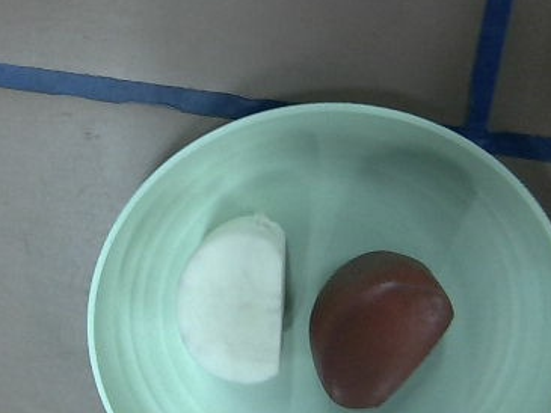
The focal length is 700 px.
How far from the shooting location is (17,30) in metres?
0.245

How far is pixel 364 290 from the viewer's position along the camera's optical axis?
0.251 meters

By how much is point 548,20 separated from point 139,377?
0.636ft

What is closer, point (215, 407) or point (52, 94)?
point (52, 94)

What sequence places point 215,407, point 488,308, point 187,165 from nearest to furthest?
point 187,165, point 488,308, point 215,407

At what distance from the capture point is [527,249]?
0.809 feet

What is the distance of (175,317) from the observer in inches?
10.61

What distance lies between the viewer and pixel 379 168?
0.249 meters

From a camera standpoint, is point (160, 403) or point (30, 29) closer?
point (30, 29)

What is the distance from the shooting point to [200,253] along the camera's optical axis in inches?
9.88

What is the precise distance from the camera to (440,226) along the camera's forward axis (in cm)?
25.6

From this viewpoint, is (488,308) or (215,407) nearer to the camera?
(488,308)

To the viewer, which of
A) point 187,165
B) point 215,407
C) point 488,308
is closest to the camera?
point 187,165

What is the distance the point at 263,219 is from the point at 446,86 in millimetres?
78

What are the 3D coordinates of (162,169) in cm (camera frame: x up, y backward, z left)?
(1.2, -23.5, 3.8)

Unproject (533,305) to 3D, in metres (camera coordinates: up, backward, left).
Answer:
(-0.035, -0.253, -0.091)

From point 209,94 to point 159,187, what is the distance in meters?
0.039

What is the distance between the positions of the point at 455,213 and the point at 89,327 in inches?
5.37

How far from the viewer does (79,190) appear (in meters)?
0.261

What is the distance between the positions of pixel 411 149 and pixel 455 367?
9.1 cm

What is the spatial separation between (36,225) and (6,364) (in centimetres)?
6.5

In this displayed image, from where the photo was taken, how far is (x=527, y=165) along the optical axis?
0.850 feet

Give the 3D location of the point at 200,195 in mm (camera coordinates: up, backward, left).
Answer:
(4, -249, 27)
